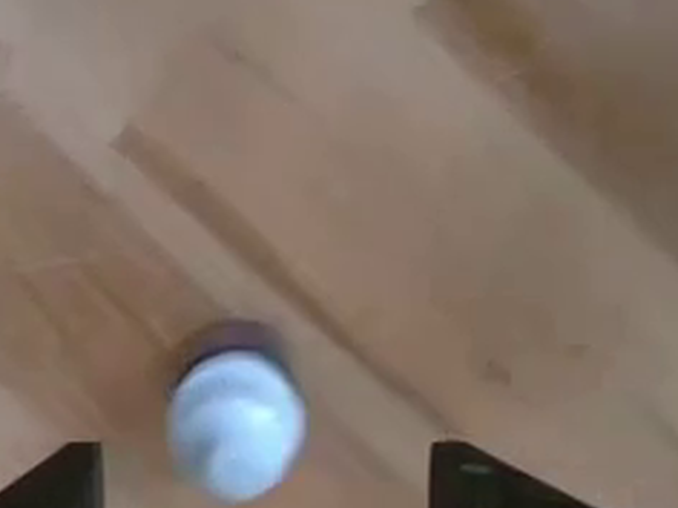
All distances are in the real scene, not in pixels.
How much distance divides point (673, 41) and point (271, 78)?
0.061 metres

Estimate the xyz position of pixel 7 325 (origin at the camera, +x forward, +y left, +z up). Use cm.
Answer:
(14.9, 5.6, -1.2)

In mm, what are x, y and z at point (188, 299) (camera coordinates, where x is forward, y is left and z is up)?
(150, 25, -8)

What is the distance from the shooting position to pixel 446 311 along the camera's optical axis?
0.512 ft

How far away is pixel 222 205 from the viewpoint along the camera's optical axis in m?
0.150

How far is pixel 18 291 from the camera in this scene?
0.487 ft

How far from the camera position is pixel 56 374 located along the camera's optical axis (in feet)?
0.494

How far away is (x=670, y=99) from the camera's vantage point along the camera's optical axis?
0.154 meters

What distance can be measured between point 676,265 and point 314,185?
0.059 meters

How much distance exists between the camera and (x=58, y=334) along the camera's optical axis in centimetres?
15.0

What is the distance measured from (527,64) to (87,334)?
82 millimetres

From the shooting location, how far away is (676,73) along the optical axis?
0.505 ft

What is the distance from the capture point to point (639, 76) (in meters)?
0.153

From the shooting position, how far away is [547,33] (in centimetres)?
15.1

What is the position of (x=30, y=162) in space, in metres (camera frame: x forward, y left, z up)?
(0.146, 0.050, 0.015)

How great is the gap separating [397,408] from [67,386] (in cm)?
5.5

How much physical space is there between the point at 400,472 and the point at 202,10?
0.268 feet
